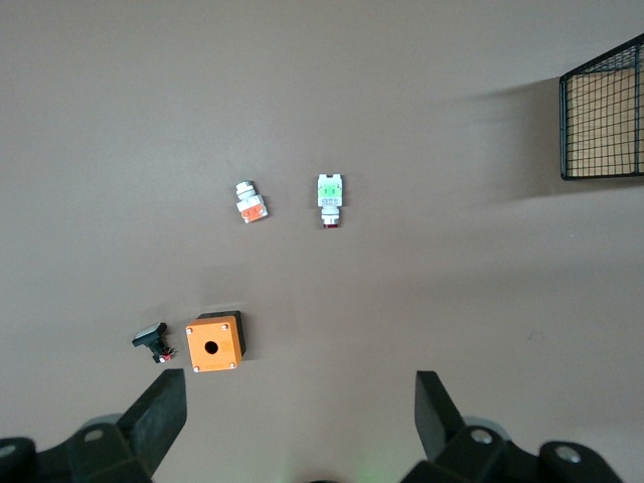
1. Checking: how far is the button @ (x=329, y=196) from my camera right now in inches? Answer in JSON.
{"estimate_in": 23.8}
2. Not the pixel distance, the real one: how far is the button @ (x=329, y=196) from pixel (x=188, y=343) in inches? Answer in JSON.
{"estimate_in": 14.0}
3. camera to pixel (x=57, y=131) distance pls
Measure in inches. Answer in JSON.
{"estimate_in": 25.0}
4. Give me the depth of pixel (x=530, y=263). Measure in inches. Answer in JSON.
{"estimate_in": 24.9}
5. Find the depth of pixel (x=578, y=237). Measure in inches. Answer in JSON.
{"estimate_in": 24.6}
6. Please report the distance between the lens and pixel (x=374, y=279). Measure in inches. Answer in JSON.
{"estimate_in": 25.5}
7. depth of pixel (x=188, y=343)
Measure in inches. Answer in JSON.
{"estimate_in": 26.7}
